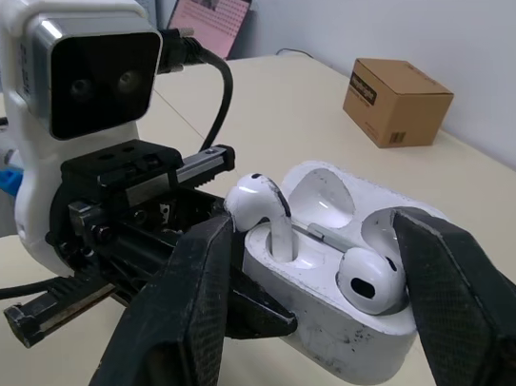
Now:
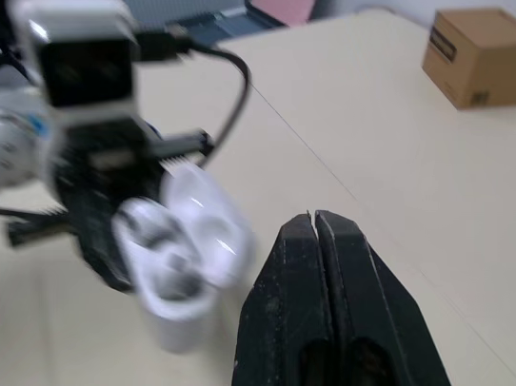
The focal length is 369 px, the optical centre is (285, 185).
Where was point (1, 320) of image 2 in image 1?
out of view
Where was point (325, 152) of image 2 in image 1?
hidden
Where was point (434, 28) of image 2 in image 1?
[354, 74]
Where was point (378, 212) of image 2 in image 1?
hidden
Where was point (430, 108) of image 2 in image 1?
[356, 146]
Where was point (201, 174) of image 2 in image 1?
moved
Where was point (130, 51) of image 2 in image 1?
moved
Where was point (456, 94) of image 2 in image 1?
[377, 134]
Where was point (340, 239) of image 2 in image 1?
on the gripper
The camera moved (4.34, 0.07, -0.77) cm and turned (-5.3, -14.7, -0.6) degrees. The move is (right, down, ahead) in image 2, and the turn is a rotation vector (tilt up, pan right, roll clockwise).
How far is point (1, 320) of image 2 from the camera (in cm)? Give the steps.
In image 1: out of view, so can't triangulate
Depth by eye ~ 29.7 cm
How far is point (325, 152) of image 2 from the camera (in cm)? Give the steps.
In image 1: hidden, so can't triangulate
Depth by eye ~ 46.1 cm
